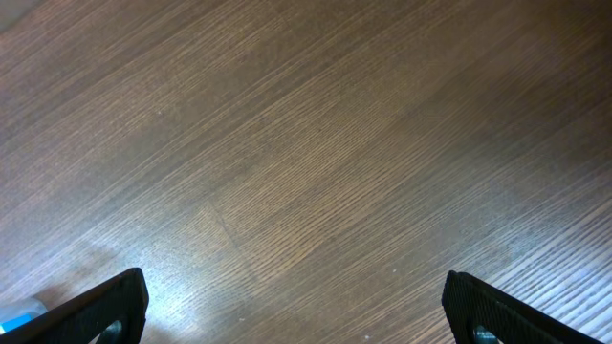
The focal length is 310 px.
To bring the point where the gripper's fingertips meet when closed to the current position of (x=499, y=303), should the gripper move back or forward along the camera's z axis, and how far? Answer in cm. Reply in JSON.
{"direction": "back", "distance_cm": 2.4}

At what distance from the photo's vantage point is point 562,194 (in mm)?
286

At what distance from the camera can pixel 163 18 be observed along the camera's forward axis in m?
0.33

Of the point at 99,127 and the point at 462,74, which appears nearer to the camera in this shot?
the point at 462,74

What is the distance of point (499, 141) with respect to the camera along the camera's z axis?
294 mm

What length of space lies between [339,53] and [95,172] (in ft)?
0.92

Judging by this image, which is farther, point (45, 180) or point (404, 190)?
point (45, 180)

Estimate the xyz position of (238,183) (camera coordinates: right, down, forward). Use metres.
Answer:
(-0.064, 0.013, 0.308)

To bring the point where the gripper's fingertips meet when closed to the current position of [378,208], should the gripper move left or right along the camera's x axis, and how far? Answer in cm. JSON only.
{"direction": "right", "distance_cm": 7.2}

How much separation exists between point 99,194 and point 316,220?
0.736ft

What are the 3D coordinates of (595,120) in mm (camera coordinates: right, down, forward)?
(274, -47, 289)

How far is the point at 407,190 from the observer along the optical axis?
29.6 centimetres

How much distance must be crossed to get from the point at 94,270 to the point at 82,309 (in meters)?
0.30

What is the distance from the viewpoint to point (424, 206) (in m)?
0.29

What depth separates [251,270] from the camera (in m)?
0.30

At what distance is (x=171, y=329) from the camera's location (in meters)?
0.30

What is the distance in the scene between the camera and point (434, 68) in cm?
30.3

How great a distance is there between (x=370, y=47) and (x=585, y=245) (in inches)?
10.72

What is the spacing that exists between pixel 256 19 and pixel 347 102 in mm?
129

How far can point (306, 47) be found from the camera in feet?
1.03

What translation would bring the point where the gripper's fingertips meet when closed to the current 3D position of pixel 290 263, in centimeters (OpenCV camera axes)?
(-1.2, 5.4, 20.4)

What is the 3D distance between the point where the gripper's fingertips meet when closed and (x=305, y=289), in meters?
0.22

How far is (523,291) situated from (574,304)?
0.04 meters

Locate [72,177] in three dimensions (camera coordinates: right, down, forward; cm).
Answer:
(-24.1, 0.7, 32.0)
